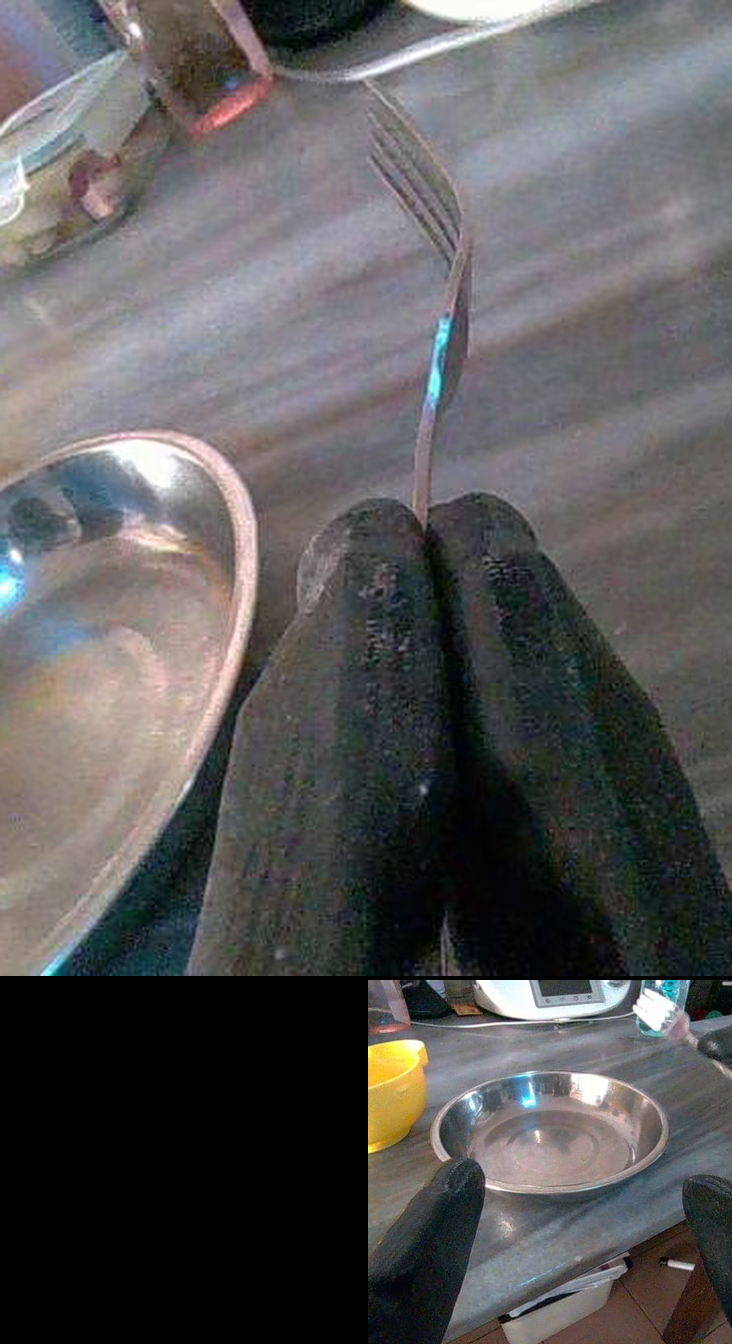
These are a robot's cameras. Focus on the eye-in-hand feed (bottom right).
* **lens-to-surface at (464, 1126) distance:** 0.231 m
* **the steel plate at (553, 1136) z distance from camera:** 0.245 m
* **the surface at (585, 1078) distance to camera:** 0.265 m
